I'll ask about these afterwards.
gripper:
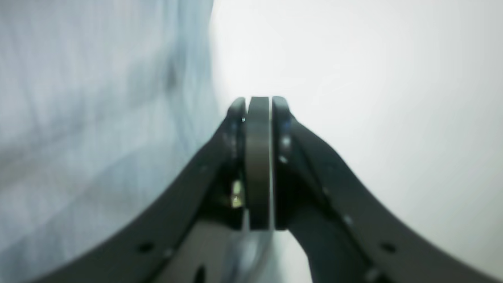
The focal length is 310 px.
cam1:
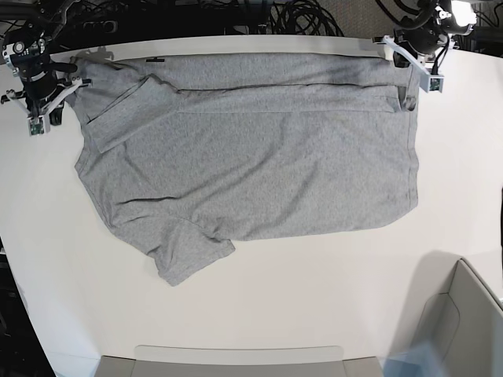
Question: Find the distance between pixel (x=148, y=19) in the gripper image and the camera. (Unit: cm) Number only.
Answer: 17.3

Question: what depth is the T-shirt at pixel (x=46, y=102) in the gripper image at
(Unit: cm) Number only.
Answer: 16.5

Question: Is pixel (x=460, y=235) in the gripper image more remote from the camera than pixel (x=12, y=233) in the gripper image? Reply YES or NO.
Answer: YES.

